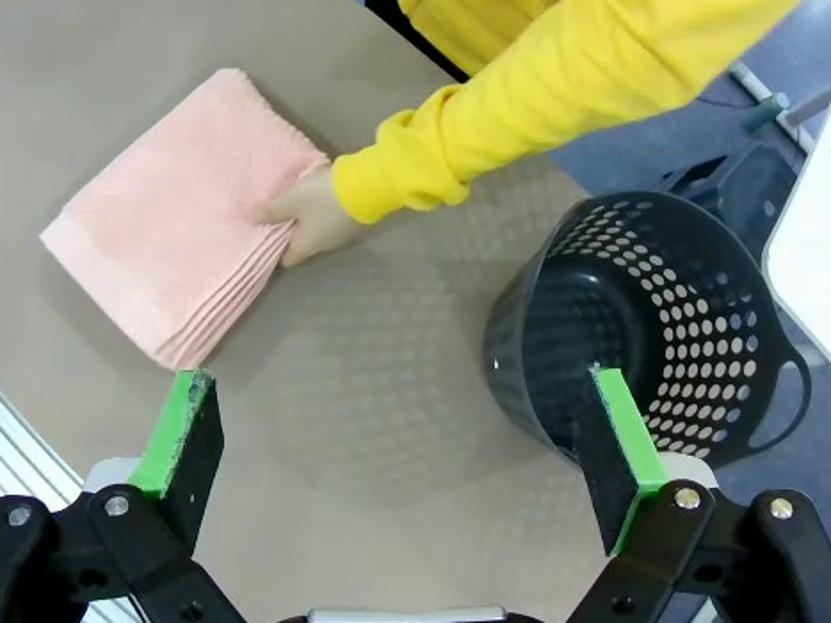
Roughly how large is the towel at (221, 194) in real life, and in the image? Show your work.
Physical size ≈ 25.8 cm
Edges: (105, 311), (290, 126)
Apparent size = √((290 − 105)² + (311 − 126)²) = 262 px
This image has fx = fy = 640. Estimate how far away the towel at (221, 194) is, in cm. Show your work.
Depth = focal length × physical size / apparent size = 640 × 25.8 / 262 = 63.0 cm
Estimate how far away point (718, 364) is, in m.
0.55
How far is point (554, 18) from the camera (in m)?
0.46
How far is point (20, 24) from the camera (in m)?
0.69
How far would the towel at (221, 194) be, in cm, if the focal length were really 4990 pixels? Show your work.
Depth = focal length × physical size / apparent size = 4990 × 25.8 / 262 = 491.4 cm
